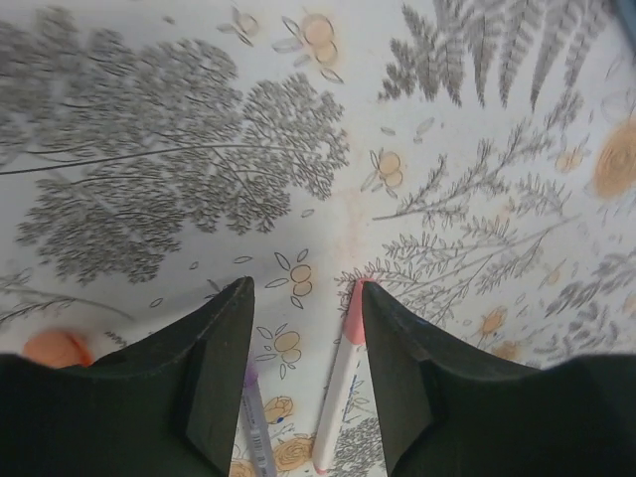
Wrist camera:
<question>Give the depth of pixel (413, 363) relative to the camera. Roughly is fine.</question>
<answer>7 cm.</answer>
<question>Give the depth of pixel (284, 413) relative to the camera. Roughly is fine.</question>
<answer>21 cm.</answer>
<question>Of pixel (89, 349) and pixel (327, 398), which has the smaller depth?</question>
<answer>Pixel (89, 349).</answer>
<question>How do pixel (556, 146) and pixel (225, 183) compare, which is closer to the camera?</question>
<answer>Pixel (225, 183).</answer>
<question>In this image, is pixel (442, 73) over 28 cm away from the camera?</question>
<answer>No.</answer>
